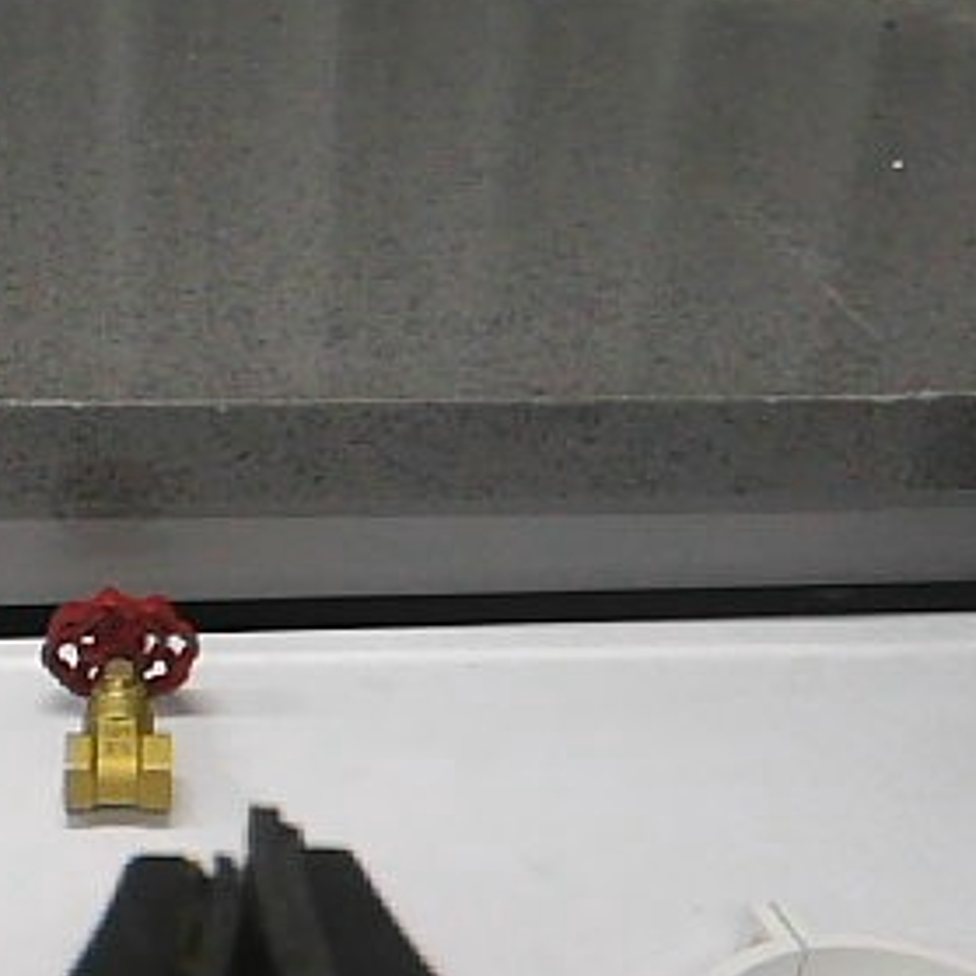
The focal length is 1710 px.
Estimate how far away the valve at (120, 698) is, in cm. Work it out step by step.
Physical span ≈ 7.1 cm
Edges: (120, 592), (120, 806)
Span in the image = 806 − 592 = 214 px
Distance from the camera = focal length × physical span / span in the image = 1710 × 7.1 / 214 = 56.7 cm
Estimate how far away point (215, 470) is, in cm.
58.2
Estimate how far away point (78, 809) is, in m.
0.535
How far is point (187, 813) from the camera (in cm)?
53.9
